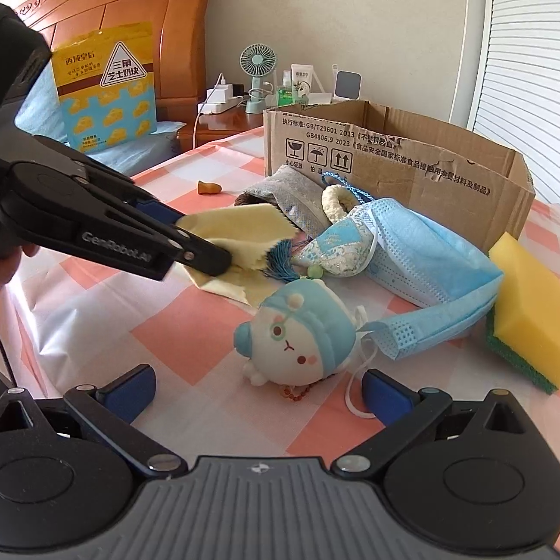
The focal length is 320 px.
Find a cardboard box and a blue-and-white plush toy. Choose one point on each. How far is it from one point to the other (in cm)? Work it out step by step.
Cardboard box: at (470, 183), depth ≈ 18.8 cm
Blue-and-white plush toy: at (300, 337), depth ≈ 12.4 cm
Gap across the image ≈ 16.8 cm
Depth gap = 18.8 - 12.4 = 6.4 cm
Straight-line distance = √(gap across the image² + depth gap²) = √(16.8² + 6.4²) = 18.0 cm
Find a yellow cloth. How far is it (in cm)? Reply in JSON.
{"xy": [233, 232], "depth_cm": 18.9}
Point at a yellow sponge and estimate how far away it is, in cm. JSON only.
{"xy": [534, 322], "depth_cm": 12.0}
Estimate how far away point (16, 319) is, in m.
0.202
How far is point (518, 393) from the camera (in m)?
0.134
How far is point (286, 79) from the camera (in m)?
0.703
